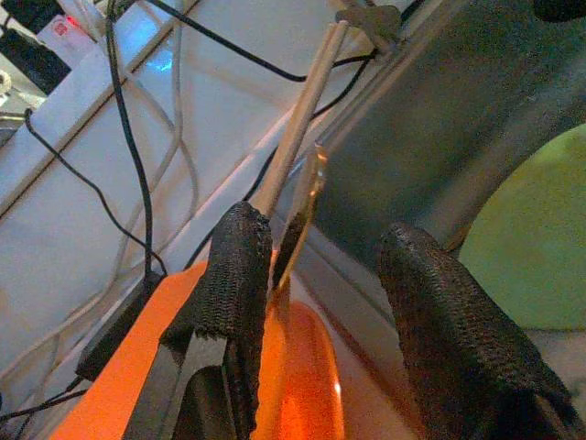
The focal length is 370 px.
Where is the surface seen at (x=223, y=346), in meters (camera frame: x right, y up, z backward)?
(-0.012, -0.020, -0.061)

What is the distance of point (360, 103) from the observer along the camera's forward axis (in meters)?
0.415

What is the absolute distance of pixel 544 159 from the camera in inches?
14.54

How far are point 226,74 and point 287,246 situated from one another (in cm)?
37.6

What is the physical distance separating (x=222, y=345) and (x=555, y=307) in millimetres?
291

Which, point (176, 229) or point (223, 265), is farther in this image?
point (176, 229)

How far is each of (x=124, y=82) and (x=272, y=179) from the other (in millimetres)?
329

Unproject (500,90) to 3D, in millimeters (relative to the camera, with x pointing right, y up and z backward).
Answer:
(241, 156, -436)

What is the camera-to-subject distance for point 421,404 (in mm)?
74

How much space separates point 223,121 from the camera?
446 millimetres

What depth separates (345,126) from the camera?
1.324ft

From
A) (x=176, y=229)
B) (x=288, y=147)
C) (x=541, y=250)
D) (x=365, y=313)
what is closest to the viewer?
(x=288, y=147)

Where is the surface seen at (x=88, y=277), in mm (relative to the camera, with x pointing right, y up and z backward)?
(-251, -67, -444)

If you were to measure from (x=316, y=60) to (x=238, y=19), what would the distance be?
0.339 metres

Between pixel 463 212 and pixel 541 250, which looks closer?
pixel 541 250

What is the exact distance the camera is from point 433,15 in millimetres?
425

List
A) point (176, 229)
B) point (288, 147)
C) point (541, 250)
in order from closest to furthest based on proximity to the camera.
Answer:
point (288, 147)
point (541, 250)
point (176, 229)

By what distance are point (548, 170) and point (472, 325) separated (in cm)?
37.2

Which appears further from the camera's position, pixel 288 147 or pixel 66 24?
pixel 66 24

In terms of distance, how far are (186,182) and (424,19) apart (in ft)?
1.163

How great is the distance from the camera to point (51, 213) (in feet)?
1.365

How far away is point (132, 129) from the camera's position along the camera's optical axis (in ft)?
1.348

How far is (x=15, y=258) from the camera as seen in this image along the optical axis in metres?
0.421
